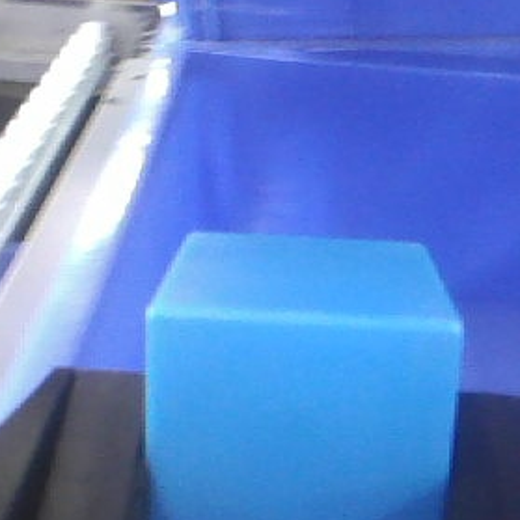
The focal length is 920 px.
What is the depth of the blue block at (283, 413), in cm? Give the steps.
Real size: about 3.3 cm
Edge pixels: (148, 406), (451, 422)
Size in pixels = sqrt((451 - 148)^2 + (422 - 406)^2) = 303 px
Depth = focal length * real size / size in pixels = 920 * 3.3 / 303 = 10.0 cm
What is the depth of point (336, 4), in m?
0.57
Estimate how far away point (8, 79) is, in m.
1.09
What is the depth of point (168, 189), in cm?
49.5
